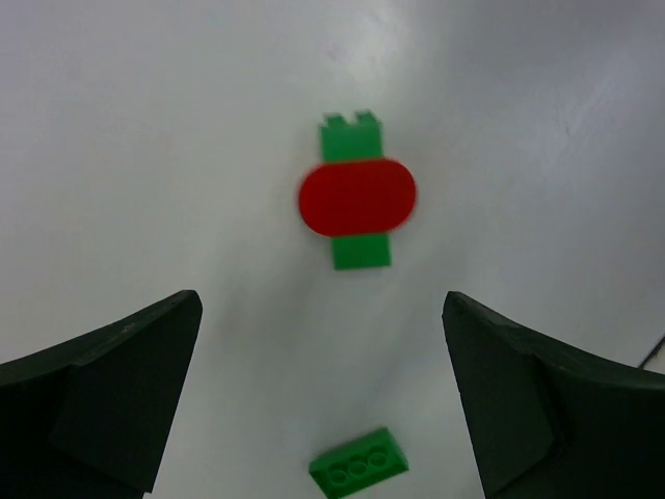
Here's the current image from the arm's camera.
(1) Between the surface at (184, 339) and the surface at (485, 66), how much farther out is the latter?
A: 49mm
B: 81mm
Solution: B: 81mm
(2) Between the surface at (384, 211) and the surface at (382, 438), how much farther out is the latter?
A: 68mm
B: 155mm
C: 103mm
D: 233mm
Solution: A: 68mm
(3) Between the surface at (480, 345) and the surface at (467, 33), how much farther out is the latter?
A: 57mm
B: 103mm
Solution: B: 103mm
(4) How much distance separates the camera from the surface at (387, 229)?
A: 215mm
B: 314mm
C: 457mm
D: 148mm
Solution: A: 215mm
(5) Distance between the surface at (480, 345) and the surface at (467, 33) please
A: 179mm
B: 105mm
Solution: A: 179mm
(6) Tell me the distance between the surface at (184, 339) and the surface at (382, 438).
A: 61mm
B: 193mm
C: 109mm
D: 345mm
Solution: B: 193mm
